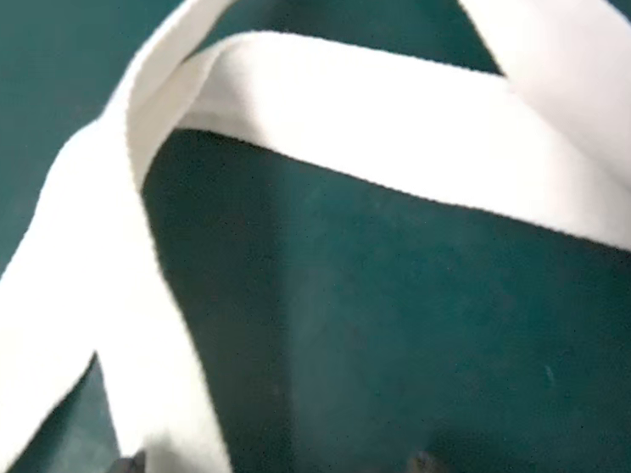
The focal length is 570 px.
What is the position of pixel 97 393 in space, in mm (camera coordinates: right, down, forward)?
(-46, 30, 117)

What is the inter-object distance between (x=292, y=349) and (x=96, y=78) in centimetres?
7.8

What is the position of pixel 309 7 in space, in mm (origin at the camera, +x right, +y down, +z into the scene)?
(-2, -52, 133)

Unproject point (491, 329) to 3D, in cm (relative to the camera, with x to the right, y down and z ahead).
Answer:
(3.2, 1.6, 11.5)

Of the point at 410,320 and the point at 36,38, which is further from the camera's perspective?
the point at 36,38

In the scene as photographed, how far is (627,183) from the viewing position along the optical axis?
0.116m

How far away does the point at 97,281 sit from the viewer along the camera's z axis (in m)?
0.116

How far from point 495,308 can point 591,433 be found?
2.4cm

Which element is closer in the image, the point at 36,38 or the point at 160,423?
the point at 160,423

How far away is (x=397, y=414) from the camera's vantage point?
112mm

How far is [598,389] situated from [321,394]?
0.161 feet

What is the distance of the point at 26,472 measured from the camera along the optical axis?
115 millimetres

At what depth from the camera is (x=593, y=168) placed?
4.67 inches

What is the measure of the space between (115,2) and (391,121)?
0.078 m

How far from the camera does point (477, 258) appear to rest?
11.8 cm

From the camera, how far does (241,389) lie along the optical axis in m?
0.115

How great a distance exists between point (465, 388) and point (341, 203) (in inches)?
1.58

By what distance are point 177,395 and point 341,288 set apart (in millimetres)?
37

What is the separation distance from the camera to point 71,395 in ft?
0.386

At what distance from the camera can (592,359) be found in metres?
0.113
